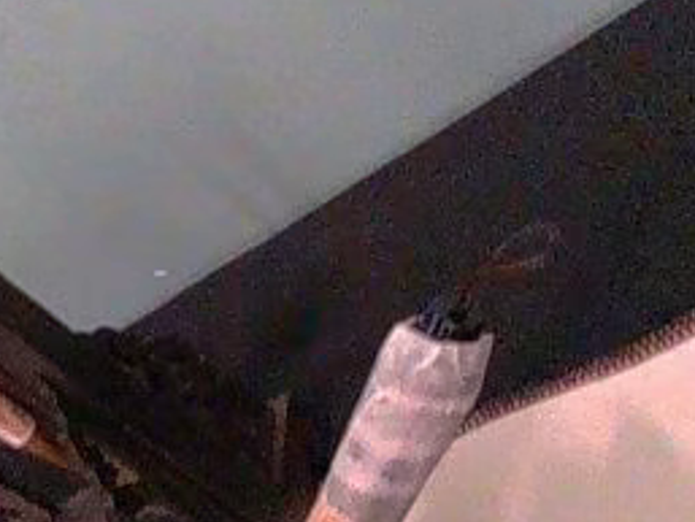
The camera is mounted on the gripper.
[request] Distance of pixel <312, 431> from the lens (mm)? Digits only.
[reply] 351
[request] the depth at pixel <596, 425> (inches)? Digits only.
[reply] 11.2
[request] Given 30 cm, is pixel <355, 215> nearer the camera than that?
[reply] no
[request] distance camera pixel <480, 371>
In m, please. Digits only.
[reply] 0.151
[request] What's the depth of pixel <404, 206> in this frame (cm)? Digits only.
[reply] 41.0
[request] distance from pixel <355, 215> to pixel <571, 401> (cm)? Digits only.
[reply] 15.8
